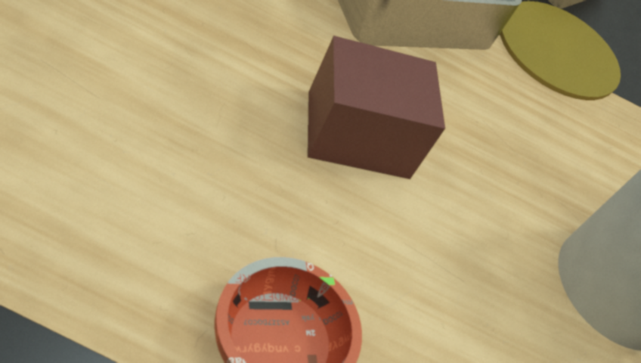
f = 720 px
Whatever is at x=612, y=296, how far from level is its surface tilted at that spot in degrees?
89
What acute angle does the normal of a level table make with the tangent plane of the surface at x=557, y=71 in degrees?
90
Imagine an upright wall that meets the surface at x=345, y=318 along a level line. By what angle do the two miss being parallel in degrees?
6
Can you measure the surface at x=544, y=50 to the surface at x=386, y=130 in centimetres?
21
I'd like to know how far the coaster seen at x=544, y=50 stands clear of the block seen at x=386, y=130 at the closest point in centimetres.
12
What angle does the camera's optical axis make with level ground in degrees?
48
